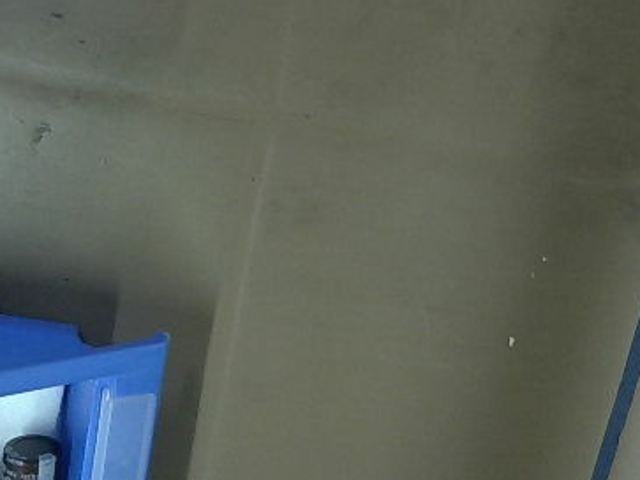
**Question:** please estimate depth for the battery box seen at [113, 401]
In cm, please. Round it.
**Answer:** The battery box seen at [113, 401] appears at a camera distance of 39 cm.

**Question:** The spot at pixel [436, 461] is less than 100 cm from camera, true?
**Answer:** Yes.

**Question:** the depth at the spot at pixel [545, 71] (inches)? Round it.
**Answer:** The range from the camera to the spot at pixel [545, 71] is 18 in.

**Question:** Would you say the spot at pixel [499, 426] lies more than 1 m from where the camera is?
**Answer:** No.

